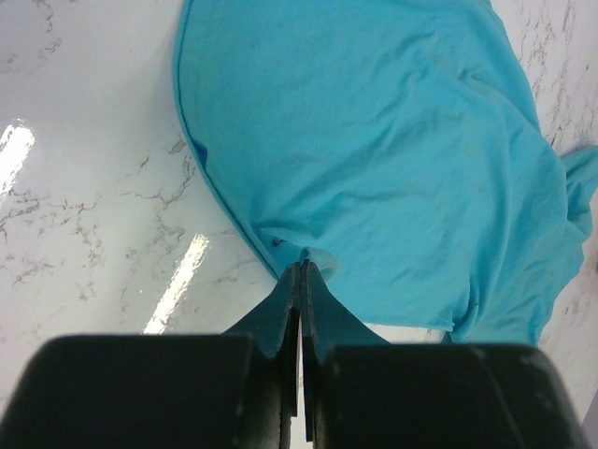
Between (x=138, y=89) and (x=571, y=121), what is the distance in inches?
19.35

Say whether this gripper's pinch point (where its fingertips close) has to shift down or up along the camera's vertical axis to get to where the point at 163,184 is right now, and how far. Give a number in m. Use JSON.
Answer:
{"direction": "up", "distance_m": 0.043}

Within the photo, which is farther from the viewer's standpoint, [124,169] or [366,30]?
[366,30]

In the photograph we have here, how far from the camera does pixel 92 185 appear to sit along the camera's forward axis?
0.201m

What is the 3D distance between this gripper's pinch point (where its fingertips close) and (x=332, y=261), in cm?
14.8

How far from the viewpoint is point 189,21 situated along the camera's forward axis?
0.207m

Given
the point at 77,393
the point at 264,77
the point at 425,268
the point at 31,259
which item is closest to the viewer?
the point at 77,393

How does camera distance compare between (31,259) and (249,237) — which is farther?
(249,237)

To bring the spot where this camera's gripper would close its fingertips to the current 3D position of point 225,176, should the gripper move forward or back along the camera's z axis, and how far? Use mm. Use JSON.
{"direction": "forward", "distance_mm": 89}

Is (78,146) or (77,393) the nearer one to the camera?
(77,393)

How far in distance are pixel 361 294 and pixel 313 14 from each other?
22.1 centimetres

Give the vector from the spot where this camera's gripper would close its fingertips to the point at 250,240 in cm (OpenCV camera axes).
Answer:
(-3.6, -0.8, 11.0)

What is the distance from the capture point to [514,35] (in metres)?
0.358

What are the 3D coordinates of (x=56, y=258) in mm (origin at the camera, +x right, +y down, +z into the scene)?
(-136, 18, 199)

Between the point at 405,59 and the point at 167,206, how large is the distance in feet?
0.709

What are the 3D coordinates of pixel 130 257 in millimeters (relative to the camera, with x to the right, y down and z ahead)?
(-104, 19, 219)

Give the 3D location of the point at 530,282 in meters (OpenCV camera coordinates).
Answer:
(0.280, 0.070, 0.450)

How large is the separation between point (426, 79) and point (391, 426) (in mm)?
326

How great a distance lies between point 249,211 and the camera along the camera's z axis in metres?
0.252

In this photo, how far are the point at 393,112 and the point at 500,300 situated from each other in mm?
272

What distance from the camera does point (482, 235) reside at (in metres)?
0.386

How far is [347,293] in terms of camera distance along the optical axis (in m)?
0.314

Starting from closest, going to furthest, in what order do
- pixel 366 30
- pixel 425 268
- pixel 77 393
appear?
pixel 77 393
pixel 366 30
pixel 425 268

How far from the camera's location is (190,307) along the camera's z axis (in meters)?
0.244

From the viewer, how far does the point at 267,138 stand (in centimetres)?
24.7

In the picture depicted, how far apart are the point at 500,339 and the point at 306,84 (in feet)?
1.272

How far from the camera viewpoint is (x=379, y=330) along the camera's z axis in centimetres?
34.6
